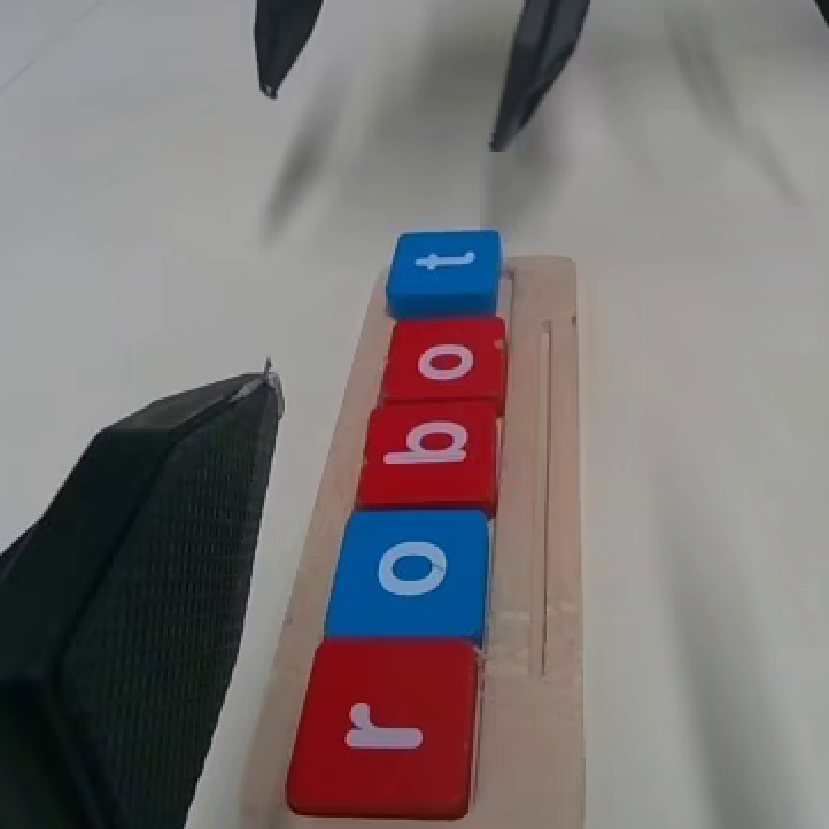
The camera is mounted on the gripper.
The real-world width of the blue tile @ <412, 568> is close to 0.031 m.
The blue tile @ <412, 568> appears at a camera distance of 0.185 m.
